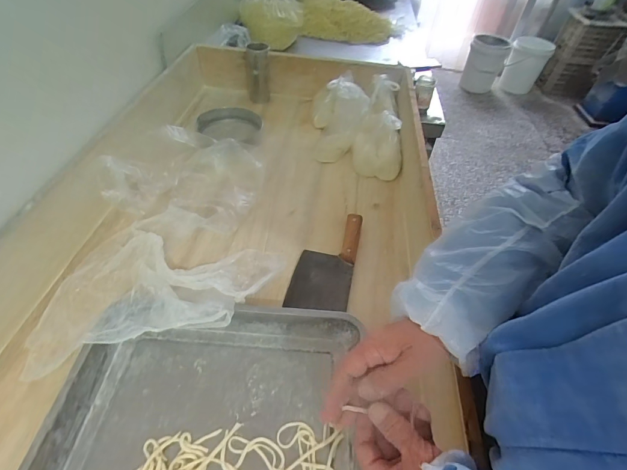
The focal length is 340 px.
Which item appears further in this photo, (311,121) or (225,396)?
(311,121)

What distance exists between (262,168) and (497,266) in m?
0.557

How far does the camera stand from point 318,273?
615 mm

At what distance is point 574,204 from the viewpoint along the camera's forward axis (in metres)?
0.316

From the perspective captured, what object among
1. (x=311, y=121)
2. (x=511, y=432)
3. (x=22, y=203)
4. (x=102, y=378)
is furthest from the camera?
(x=311, y=121)

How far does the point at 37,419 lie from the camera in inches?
17.71

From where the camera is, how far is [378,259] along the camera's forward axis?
663mm

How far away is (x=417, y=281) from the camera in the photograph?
33.1 centimetres

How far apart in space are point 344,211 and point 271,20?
102.5 cm

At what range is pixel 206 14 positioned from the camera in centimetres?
128.2

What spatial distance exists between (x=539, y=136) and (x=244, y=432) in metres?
2.578

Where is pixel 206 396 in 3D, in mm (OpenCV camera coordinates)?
(-147, 224, 471)

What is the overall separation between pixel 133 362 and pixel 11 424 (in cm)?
15.4

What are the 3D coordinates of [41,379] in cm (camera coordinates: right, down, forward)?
(-37.7, 20.0, 47.3)

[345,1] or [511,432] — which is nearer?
[511,432]

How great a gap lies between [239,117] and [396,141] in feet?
1.426

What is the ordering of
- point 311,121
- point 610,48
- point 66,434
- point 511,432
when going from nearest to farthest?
point 511,432
point 66,434
point 311,121
point 610,48

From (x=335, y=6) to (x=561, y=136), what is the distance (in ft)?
5.757

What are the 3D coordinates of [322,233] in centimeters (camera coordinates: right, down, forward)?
(1.8, -0.3, 70.5)

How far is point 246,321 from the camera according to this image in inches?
20.63

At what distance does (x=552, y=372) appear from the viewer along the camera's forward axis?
0.749 ft

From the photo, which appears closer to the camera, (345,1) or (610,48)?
(345,1)

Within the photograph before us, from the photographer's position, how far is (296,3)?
142.6 cm
